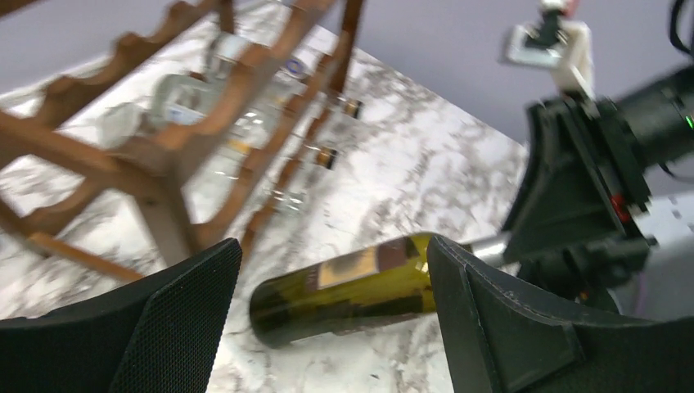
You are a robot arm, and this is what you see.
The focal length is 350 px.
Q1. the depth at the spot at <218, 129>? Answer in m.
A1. 0.227 meters

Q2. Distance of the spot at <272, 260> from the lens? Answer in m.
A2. 0.441 meters

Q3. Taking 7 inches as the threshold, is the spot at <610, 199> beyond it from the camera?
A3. yes

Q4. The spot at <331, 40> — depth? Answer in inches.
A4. 29.9 inches

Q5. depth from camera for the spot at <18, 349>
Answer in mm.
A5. 48 millimeters

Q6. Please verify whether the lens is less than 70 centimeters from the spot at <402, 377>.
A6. yes

